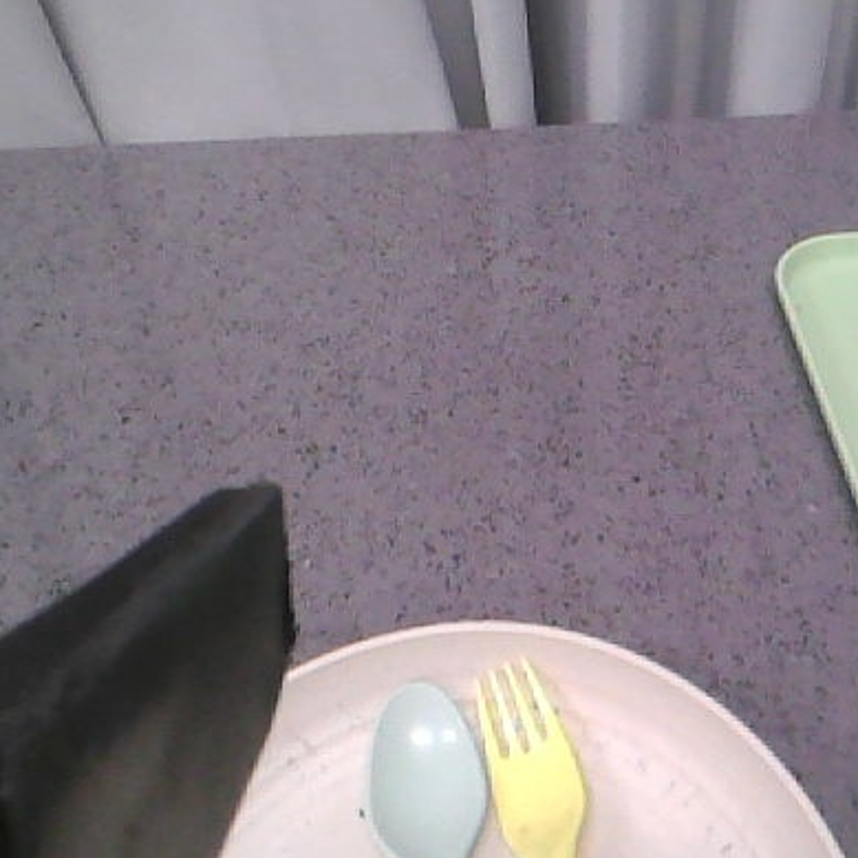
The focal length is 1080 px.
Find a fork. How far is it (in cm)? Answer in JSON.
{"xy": [534, 777], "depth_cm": 30.5}
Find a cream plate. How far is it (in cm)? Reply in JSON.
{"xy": [693, 799], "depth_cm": 30.4}
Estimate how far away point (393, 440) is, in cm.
42.1
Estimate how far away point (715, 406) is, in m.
0.43
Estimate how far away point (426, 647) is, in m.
0.32
